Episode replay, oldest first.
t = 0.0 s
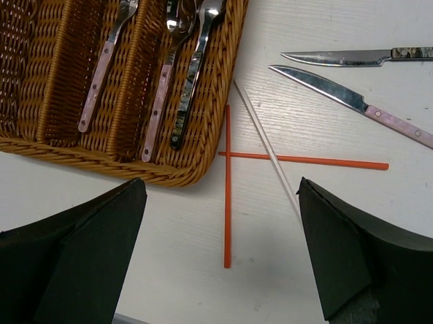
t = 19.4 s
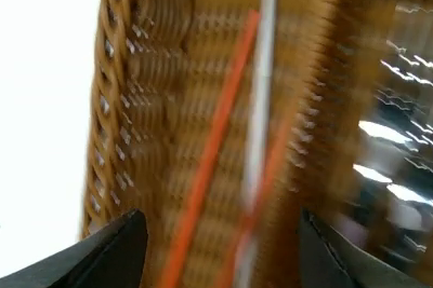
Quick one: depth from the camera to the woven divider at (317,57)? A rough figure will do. 0.16 m
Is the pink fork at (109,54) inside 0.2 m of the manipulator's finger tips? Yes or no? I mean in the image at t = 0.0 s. no
